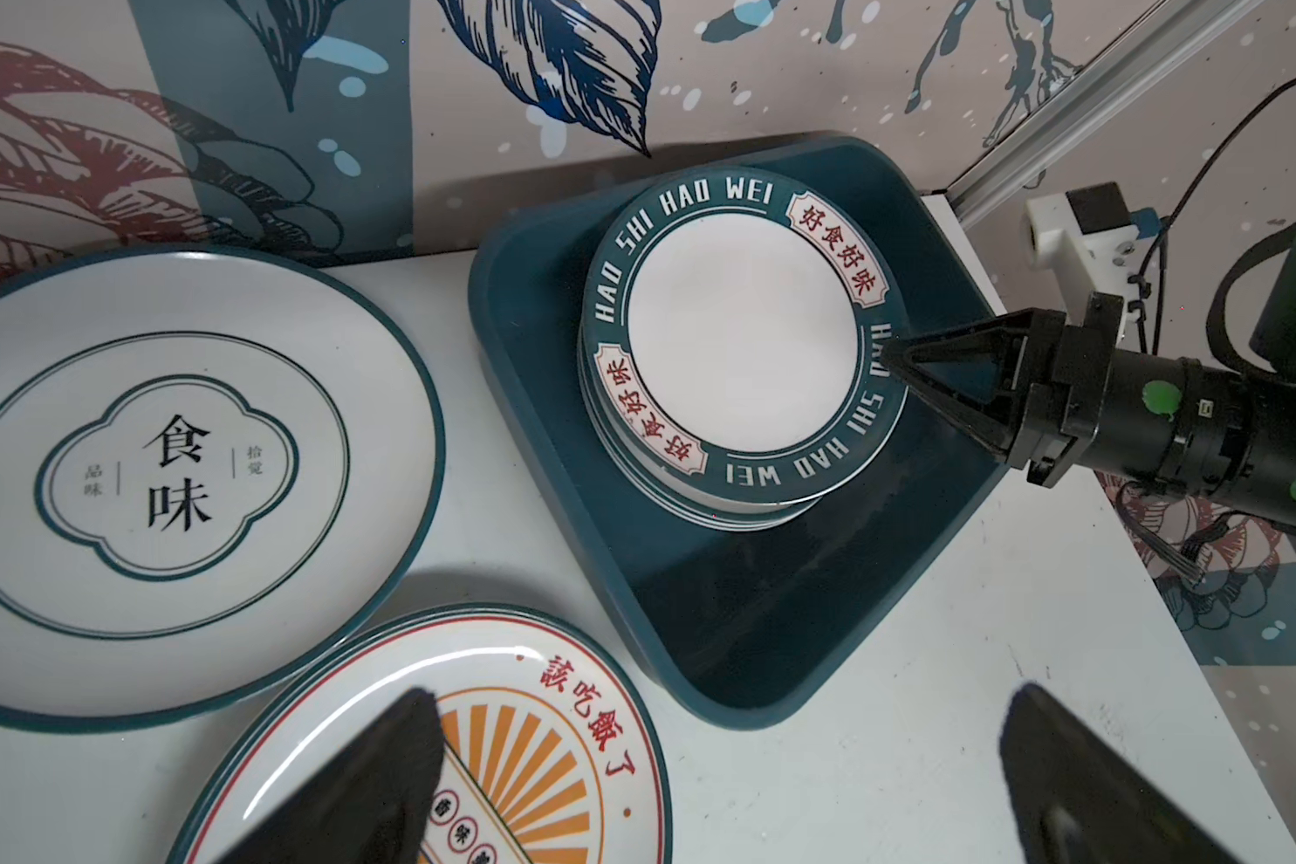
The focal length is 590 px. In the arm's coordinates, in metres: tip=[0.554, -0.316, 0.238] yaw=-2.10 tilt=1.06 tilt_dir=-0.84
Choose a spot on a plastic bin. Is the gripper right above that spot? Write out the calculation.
Plastic bin: pixel (702, 620)
Going straight down, the gripper lands at: (484, 729)
Offset right in the picture ≈ 0.105 m
Offset up in the picture ≈ 0.049 m
Picture right, in the arm's axes = (cos(yaw), sin(yaw)) = (cos(-2.10), sin(-2.10)) = (-0.505, -0.863)
Picture up, in the arm's axes = (-sin(yaw), cos(yaw)) = (0.863, -0.505)
Move = offset right * picture right + offset up * picture up = 0.105 * (-0.505, -0.863) + 0.049 * (0.863, -0.505) = (-0.011, -0.115) m
Target = tip + move = (0.554, -0.316) + (-0.011, -0.115) = (0.543, -0.431) m
Distance to move = sqrt((-0.011)^2 + (-0.115)^2) = 0.116 m
Lined up (within 0.02 m)? 0.116 >= 0.02, so no
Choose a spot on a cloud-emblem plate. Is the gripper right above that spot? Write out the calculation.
Cloud-emblem plate: pixel (157, 483)
Going straight down, the gripper lands at: (484, 729)
Offset right in the picture ≈ -0.140 m
Offset up in the picture ≈ 0.081 m
Picture right, in the arm's axes = (cos(yaw), sin(yaw)) = (cos(-2.10), sin(-2.10)) = (-0.505, -0.863)
Picture up, in the arm's axes = (-sin(yaw), cos(yaw)) = (0.863, -0.505)
Move = offset right * picture right + offset up * picture up = -0.140 * (-0.505, -0.863) + 0.081 * (0.863, -0.505) = (0.141, 0.080) m
Target = tip + move = (0.554, -0.316) + (0.141, 0.080) = (0.695, -0.236) m
Distance to move = sqrt(0.141^2 + 0.080^2) = 0.162 m
Lined up (within 0.02 m)? 0.162 >= 0.02, so no
